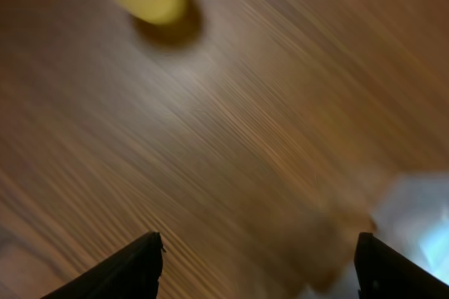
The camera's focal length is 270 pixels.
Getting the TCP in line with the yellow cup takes 96 mm left and 78 mm up.
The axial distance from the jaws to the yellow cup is 216 mm.
